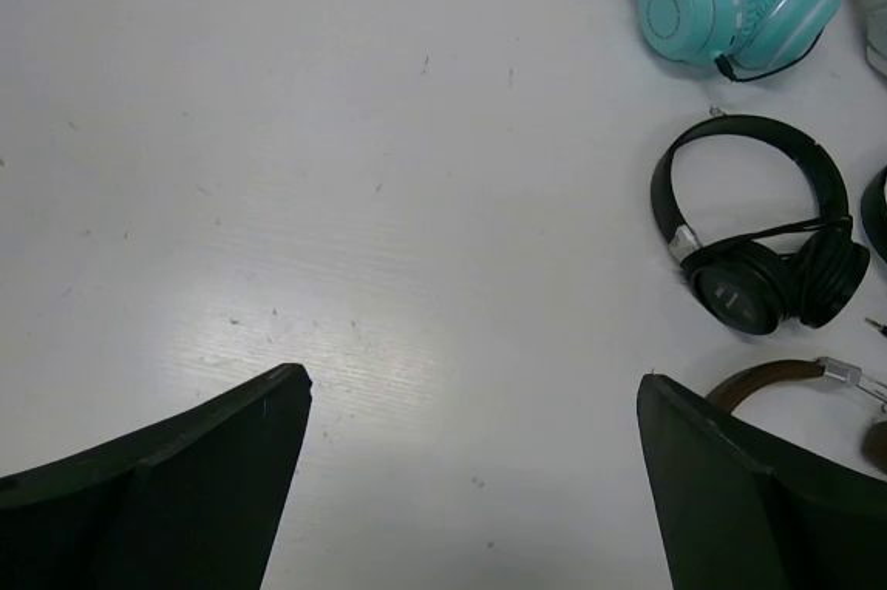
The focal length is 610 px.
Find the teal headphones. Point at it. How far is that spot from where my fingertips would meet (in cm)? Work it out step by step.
Where the fingertips would meet: at (469, 380), depth ~ 14.9 cm
Teal headphones: at (705, 13), depth ~ 41.7 cm
Ahead = object depth - fingertip depth = 41.7 - 14.9 = 26.8 cm
Right of the fingertips ~ 15.2 cm
Down from the fingertips ~ -22.4 cm
Distance = sqrt(ahead**2 + right**2 + down**2) = sqrt(26.8**2 + 15.2**2 + (-22.4)**2) = 38.1 cm
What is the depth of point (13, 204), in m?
0.38
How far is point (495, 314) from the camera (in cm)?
42.0
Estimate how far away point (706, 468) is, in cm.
10.1
